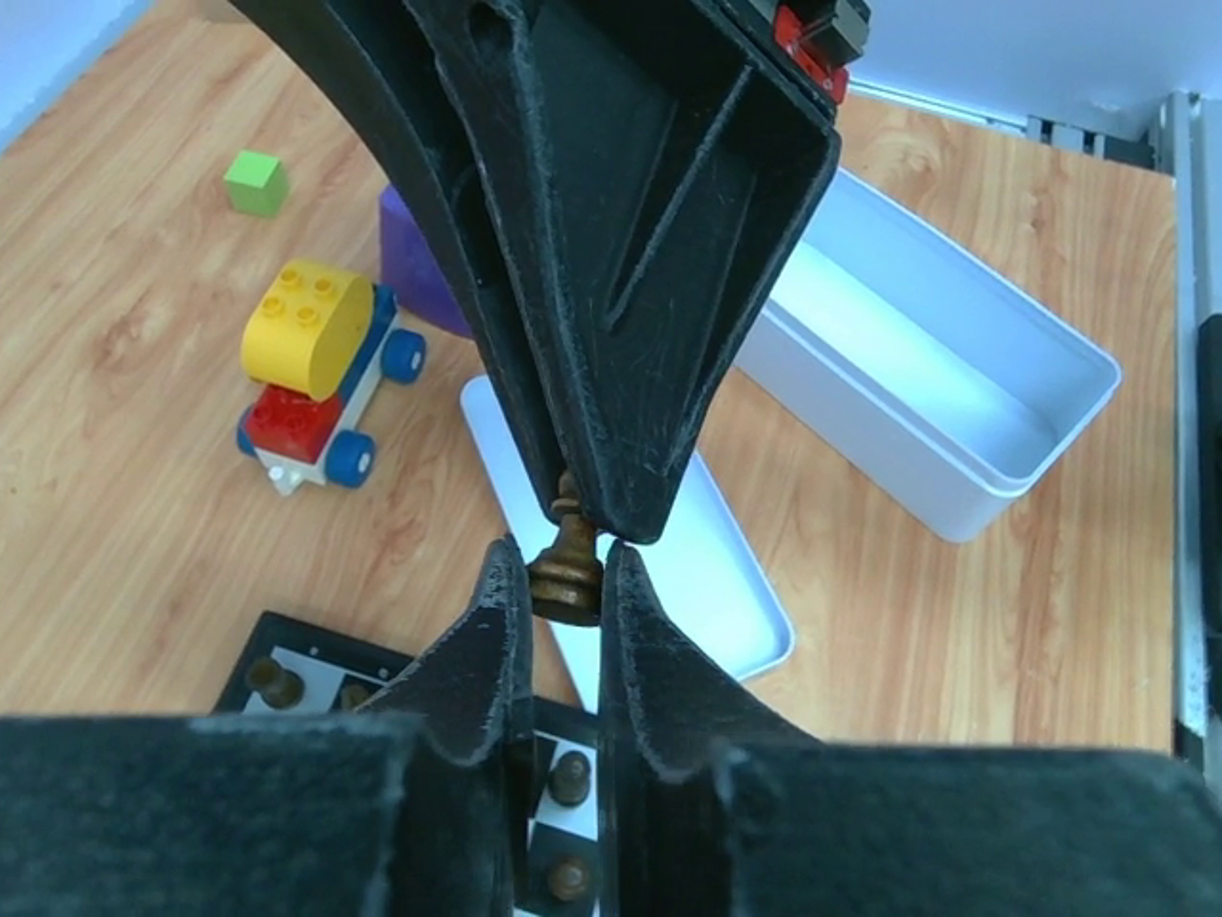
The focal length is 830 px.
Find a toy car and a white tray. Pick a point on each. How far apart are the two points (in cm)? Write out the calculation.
Toy car: pixel (327, 342), depth ≈ 35.6 cm
White tray: pixel (716, 593), depth ≈ 38.7 cm
Offset across the image ≈ 20.6 cm
Depth offset = 38.7 - 35.6 = 3.1 cm
Total distance = √(offset across the image² + depth offset²) = √(20.6² + 3.1²) = 20.8 cm
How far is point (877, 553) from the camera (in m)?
0.403
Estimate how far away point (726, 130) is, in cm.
14.5
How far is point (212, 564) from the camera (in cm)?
38.5
